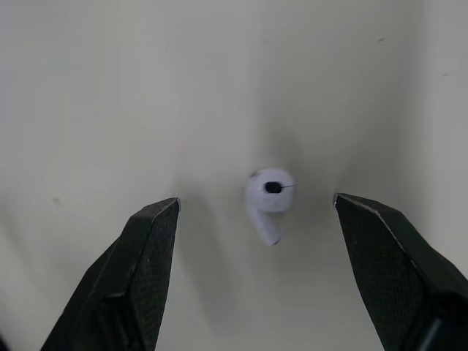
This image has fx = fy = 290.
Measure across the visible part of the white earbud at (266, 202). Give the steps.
Real size ≈ 2.5 cm
Endpoints: (258, 232), (276, 169)
Size in the image = √((276 − 258)² + (232 − 169)²) = 66 px
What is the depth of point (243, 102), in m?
0.09
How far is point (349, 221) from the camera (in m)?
0.09
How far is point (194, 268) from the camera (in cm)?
11.6
